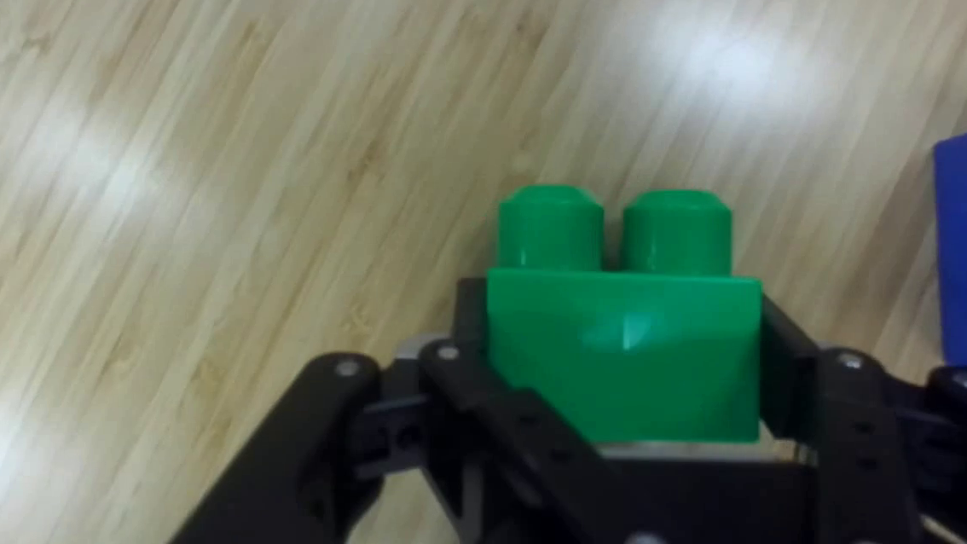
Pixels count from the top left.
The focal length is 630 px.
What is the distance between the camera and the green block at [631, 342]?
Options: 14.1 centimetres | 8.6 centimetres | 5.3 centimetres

14.1 centimetres

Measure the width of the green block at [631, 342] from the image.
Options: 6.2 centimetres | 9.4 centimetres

6.2 centimetres

